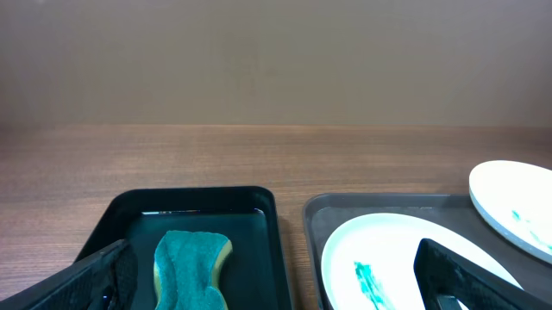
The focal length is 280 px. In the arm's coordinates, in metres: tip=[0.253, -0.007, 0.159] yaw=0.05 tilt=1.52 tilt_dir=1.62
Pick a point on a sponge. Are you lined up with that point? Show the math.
Sponge: at (191, 267)
Where the gripper would land, going straight down: below the picture
Offset right in the picture ≈ -0.069 m
Offset up in the picture ≈ 0.105 m
Picture right, in the arm's axes = (cos(yaw), sin(yaw)) = (cos(0.05), sin(0.05)) = (0.999, 0.050)
Picture up, in the arm's axes = (-sin(yaw), cos(yaw)) = (-0.050, 0.999)
Move = offset right × picture right + offset up × picture up = -0.069 × (0.999, 0.050) + 0.105 × (-0.050, 0.999) = (-0.074, 0.101) m
Goal = tip + move = (0.253, -0.007) + (-0.074, 0.101) = (0.179, 0.094) m
Distance to move = √((-0.074)² + 0.101²) = 0.125 m
Lined up (within 0.02 m)? 0.125 ≥ 0.02, so no
